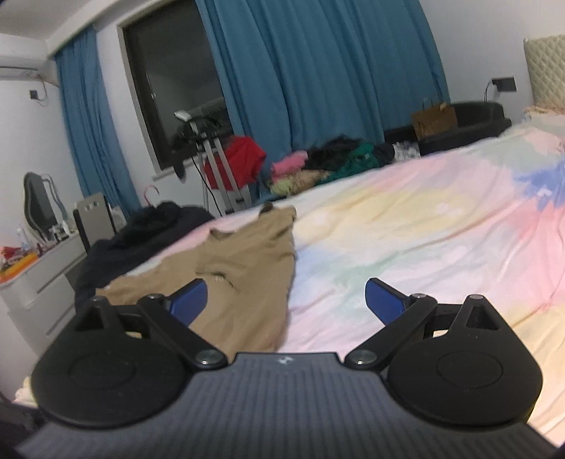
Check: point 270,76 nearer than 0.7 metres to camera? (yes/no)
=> no
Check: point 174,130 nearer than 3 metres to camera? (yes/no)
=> yes
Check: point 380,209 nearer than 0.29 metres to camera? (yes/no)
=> no
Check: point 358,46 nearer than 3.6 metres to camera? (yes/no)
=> yes
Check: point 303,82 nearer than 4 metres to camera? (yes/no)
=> yes
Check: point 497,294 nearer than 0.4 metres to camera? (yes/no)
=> yes
